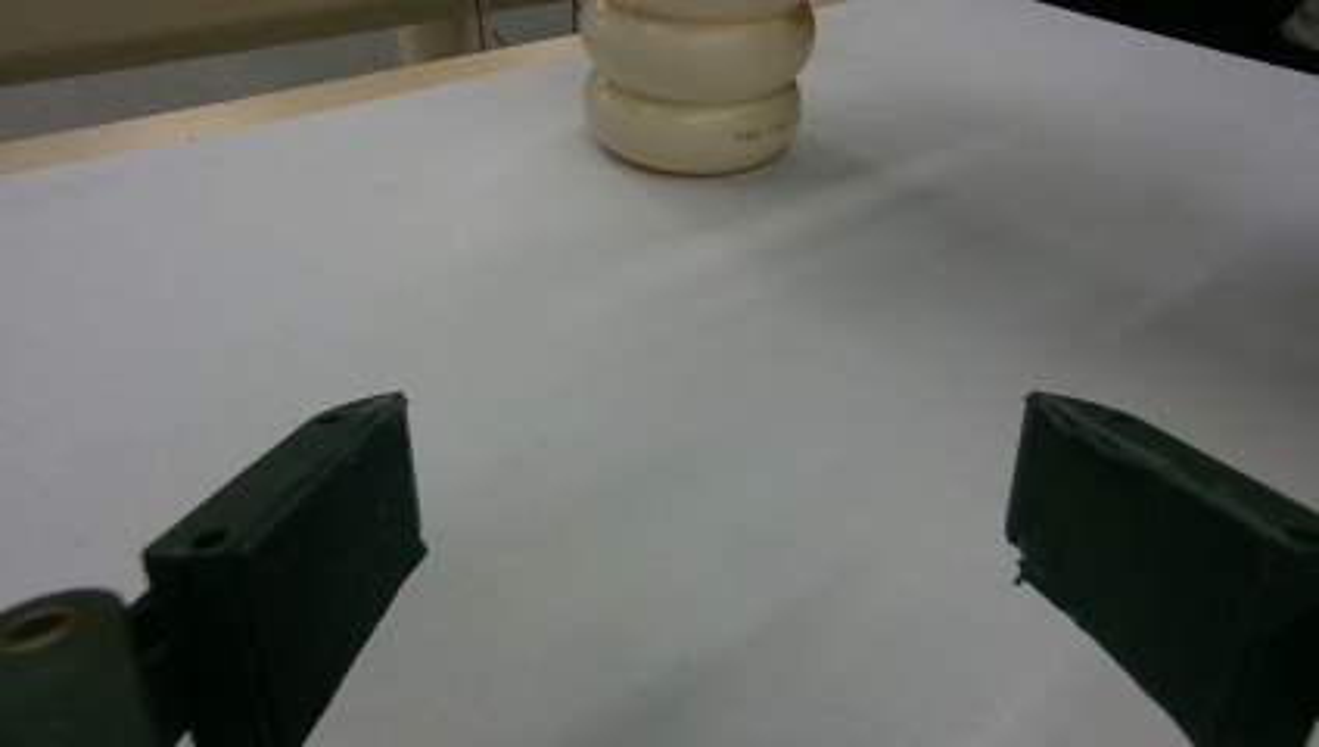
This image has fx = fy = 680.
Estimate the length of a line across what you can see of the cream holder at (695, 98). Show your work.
Actual span ≈ 9.6 cm
Edges: (586, 87), (797, 87)
Span in the image = 797 - 586 = 211 px
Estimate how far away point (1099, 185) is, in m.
0.325
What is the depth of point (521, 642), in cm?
15.3
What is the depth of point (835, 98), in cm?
38.9
